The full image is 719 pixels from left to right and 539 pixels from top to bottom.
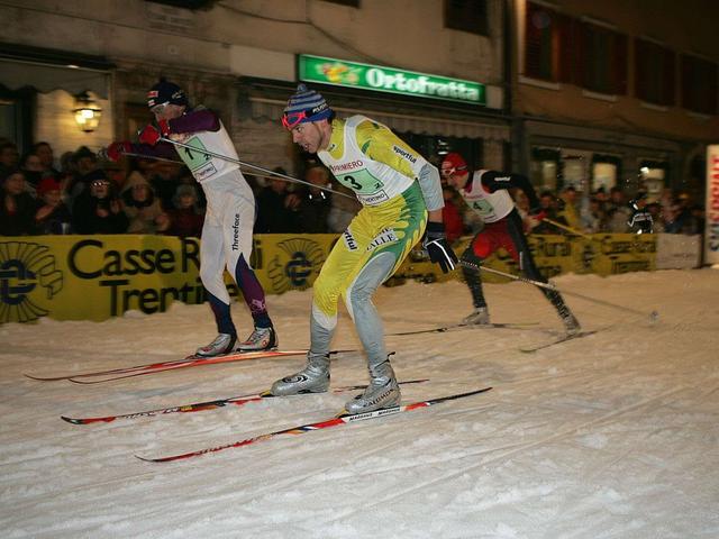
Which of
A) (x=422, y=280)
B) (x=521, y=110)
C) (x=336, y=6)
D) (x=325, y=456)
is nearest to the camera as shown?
(x=325, y=456)

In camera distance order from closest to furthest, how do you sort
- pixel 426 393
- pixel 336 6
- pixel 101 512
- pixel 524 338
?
pixel 101 512 → pixel 426 393 → pixel 524 338 → pixel 336 6

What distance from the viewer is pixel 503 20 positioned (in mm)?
19547

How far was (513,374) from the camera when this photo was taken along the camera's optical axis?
579cm

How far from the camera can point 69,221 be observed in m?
8.77

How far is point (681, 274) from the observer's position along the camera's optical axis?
15906mm

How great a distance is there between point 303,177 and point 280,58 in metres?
2.80

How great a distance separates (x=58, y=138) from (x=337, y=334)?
6.45m

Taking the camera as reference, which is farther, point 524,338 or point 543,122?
point 543,122

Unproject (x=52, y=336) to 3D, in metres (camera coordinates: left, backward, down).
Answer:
(2.95, -7.41, 0.64)

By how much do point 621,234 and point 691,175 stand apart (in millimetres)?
12895

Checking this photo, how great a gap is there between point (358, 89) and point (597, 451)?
12.8 metres

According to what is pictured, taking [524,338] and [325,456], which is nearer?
[325,456]

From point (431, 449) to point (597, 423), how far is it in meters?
1.11

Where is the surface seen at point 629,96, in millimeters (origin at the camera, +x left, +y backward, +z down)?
(-8503, -24297, -5462)

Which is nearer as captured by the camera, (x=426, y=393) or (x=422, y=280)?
(x=426, y=393)

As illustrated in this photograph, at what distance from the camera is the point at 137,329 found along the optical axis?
7789 mm

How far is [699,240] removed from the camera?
18172mm

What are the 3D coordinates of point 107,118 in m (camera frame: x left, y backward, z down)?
(3.94, -12.05, -2.36)

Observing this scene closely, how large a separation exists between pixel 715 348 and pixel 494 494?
4.62 metres

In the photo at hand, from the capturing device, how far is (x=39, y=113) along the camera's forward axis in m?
11.5

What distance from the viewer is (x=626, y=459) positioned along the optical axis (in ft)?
12.1

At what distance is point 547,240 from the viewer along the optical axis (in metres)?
14.6
